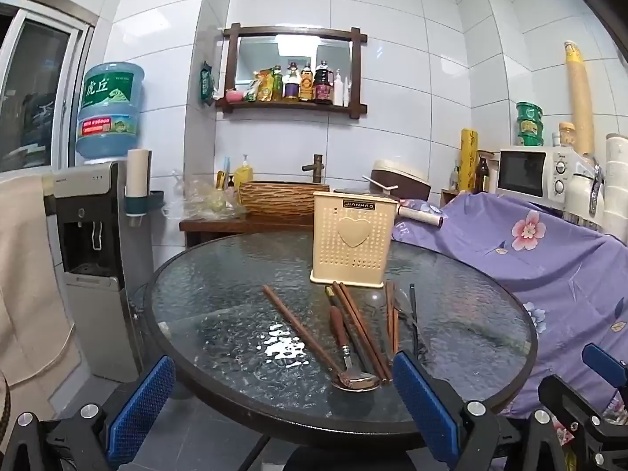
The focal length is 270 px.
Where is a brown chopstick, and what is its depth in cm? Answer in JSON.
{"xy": [301, 330], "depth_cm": 32.4}
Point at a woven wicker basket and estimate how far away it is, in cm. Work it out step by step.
Location: (276, 199)
Edges: (283, 217), (284, 182)
Size in the image = √((284 - 283)² + (217 - 182)²) = 35 px
Actual size ≈ 13.3 cm
Distance = focal length × actual size / size in the image = 270 × 13.3 / 35 = 102.6 cm
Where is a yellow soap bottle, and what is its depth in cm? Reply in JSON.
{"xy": [244, 173], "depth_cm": 128.3}
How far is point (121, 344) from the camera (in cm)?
93.5
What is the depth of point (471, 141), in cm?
103.1
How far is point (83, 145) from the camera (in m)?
0.70
